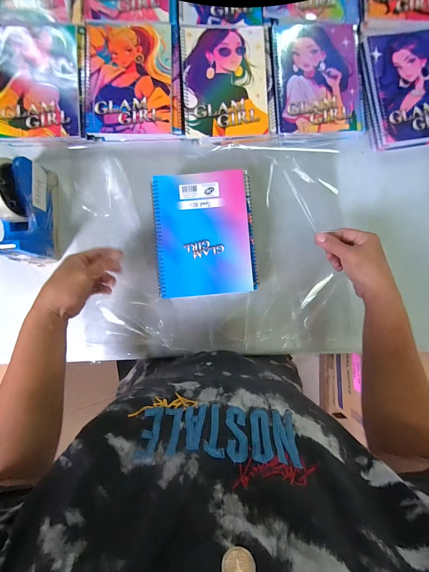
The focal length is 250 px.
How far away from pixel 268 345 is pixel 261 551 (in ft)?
1.083

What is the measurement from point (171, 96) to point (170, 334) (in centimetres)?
41.9

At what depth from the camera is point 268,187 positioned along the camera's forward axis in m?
0.459

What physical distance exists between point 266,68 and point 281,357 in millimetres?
535

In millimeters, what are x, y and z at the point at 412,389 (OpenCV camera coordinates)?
(230, 120, 292)

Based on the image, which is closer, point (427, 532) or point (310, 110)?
point (427, 532)

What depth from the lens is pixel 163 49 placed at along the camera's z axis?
44.3 centimetres

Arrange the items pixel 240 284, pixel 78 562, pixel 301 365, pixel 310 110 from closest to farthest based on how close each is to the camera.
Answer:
pixel 78 562 → pixel 240 284 → pixel 310 110 → pixel 301 365

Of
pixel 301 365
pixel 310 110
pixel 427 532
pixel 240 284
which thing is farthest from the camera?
pixel 301 365

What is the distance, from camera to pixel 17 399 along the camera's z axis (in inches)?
11.66

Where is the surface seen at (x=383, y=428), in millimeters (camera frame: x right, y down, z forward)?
(201, 171, 301)

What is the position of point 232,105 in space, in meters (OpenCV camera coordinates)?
(0.032, -0.316, 0.442)

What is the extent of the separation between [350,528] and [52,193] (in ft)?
1.847

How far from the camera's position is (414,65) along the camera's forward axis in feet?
1.469

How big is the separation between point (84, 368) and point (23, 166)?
1.446 feet

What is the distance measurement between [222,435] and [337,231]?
311 millimetres

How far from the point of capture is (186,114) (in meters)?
0.438

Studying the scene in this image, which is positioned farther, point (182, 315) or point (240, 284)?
point (182, 315)

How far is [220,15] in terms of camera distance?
448mm

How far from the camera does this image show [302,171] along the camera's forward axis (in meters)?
0.464

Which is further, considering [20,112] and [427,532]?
[20,112]

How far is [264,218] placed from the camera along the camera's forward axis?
461 millimetres

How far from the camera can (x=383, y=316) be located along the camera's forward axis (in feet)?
1.015
